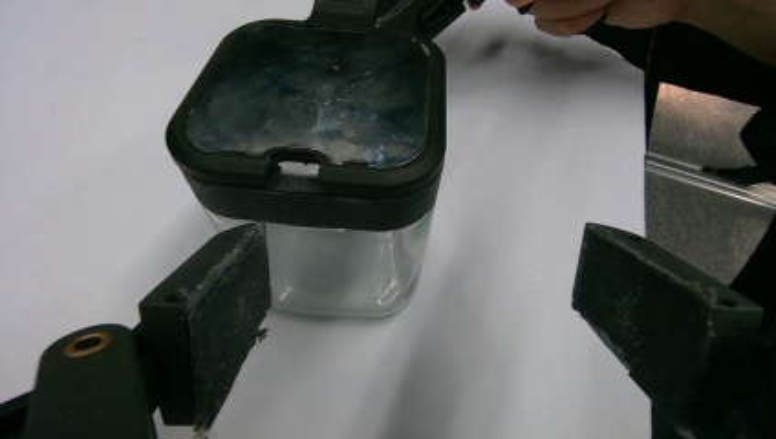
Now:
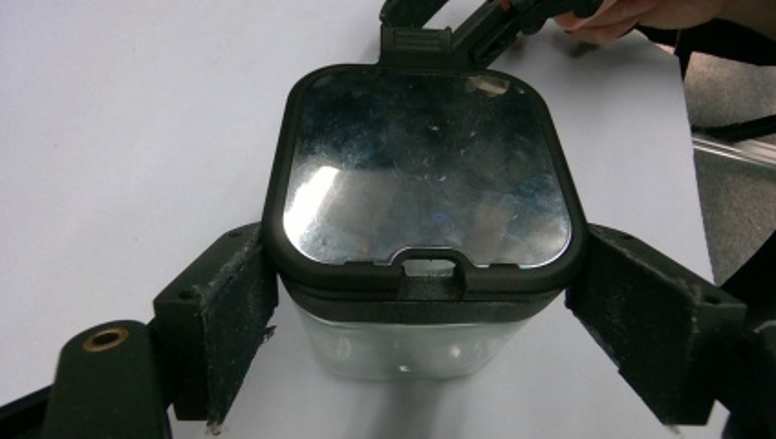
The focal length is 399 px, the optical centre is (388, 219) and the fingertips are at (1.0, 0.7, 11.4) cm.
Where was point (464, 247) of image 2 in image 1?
[327, 149]
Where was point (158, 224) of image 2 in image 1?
[129, 180]
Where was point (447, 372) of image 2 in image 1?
[372, 310]
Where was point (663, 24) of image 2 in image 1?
[627, 23]
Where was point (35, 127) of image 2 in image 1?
[37, 96]
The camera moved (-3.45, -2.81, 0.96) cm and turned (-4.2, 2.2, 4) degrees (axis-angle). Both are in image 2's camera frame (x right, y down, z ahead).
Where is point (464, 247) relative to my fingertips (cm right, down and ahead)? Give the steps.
Match in image 1: (327, 149)
Lens distortion: small
With the camera's turn undone = (327, 149) rotated by (4.2, -2.2, -4) degrees = (304, 123)
Disparity in x = 304 − 464 = -160 px
Pixels from centre = 304 − 388 = -84 px
Depth = (focal length × move right − pixels from centre × move ahead) ÷ disparity = (399 × (-3.45) − (-84) × 0.96) ÷ (-160) = (-1376.55 − (-80.64)) ÷ (-160) = -1295.91 ÷ (-160) = 8.1 cm
Right of the camera = (x − centre x) × depth ÷ focal length = (464 − 388) × 8.1 ÷ 399 = 1.5 cm
Down from the camera = (y − centre y) × depth ÷ focal length = (247 − 219) × 8.1 ÷ 399 = 0.6 cm
Offset = (right, down, depth) − fingertips = (1.5, 0.6, 8.1) − (1.0, 0.7, 11.4) = (0.5, -0.1, -3.3) cm
Is that point where the fingertips would close? maybe
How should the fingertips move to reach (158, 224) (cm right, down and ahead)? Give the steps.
Match in image 1: (129, 180)
Lens distortion: small
With the camera's turn undone = (129, 180) rotated by (4.2, -2.2, -4) degrees = (101, 168)
Disparity in x = 101 − 158 = -57 px
Pixels from centre = 101 − 388 = -287 px
Depth = (focal length × move right − pixels from centre × move ahead) ÷ disparity = (399 × (-3.45) − (-287) × 0.96) ÷ (-57) = (-1376.55 − (-275.52)) ÷ (-57) = -1101.03 ÷ (-57) = 19.3 cm
Right of the camera = (x − centre x) × depth ÷ focal length = (158 − 388) × 19.3 ÷ 399 = -11.1 cm
Down from the camera = (y − centre y) × depth ÷ focal length = (224 − 219) × 19.3 ÷ 399 = 0.2 cm
Offset = (right, down, depth) − fingertips = (-11.1, 0.2, 19.3) − (1.0, 0.7, 11.4) = (-12.1, -0.5, 7.9) cm
Is that point where the fingertips would close? no
